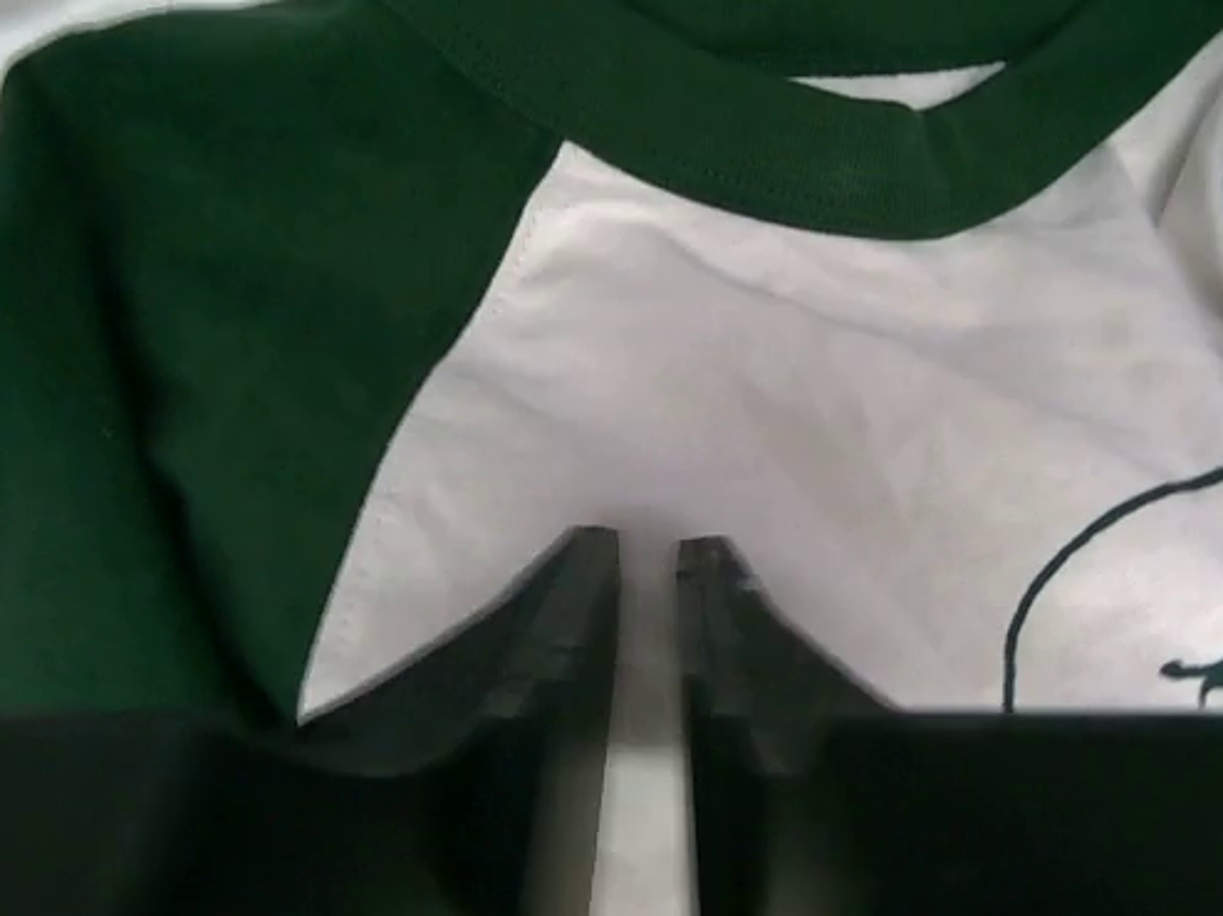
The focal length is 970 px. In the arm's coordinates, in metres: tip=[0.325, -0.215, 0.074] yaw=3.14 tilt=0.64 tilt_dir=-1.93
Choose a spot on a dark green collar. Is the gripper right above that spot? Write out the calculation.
Dark green collar: at (649, 43)
Going straight down, the gripper lands at: (642, 546)
Error right in the picture: about 0.011 m
Error up in the picture: about 0.077 m
Picture right, in the arm's axes = (cos(yaw), sin(yaw)) = (cos(3.14), sin(3.14)) = (-1.000, 0.002)
Picture up, in the arm's axes = (-sin(yaw), cos(yaw)) = (-0.002, -1.000)
Move = error right * picture right + error up * picture up = 0.011 * (-1.000, 0.002) + 0.077 * (-0.002, -1.000) = (-0.011, -0.077) m
New position = tip + move = (0.325, -0.215) + (-0.011, -0.077) = (0.314, -0.292) m
Distance to move = sqrt((-0.011)^2 + (-0.077)^2) = 0.078 m
Lined up (within 0.02 m)? 0.078 >= 0.02, so no
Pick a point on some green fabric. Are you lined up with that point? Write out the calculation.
Green fabric: at (214, 246)
Going straight down, the gripper lands at: (642, 546)
Error right in the picture: about -0.065 m
Error up in the picture: about 0.044 m
Picture right, in the arm's axes = (cos(yaw), sin(yaw)) = (cos(3.14), sin(3.14)) = (-1.000, 0.002)
Picture up, in the arm's axes = (-sin(yaw), cos(yaw)) = (-0.002, -1.000)
Move = error right * picture right + error up * picture up = -0.065 * (-1.000, 0.002) + 0.044 * (-0.002, -1.000) = (0.065, -0.044) m
New position = tip + move = (0.325, -0.215) + (0.065, -0.044) = (0.390, -0.259) m
Distance to move = sqrt(0.065^2 + (-0.044)^2) = 0.078 m
Lined up (within 0.02 m)? 0.078 >= 0.02, so no
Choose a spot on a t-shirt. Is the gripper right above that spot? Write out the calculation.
T-shirt: at (1018, 283)
Going straight down, the gripper lands at: (642, 546)
Error right in the picture: about 0.076 m
Error up in the picture: about 0.036 m
Picture right, in the arm's axes = (cos(yaw), sin(yaw)) = (cos(3.14), sin(3.14)) = (-1.000, 0.002)
Picture up, in the arm's axes = (-sin(yaw), cos(yaw)) = (-0.002, -1.000)
Move = error right * picture right + error up * picture up = 0.076 * (-1.000, 0.002) + 0.036 * (-0.002, -1.000) = (-0.076, -0.036) m
New position = tip + move = (0.325, -0.215) + (-0.076, -0.036) = (0.249, -0.251) m
Distance to move = sqrt((-0.076)^2 + (-0.036)^2) = 0.084 m
Lined up (within 0.02 m)? 0.084 >= 0.02, so no
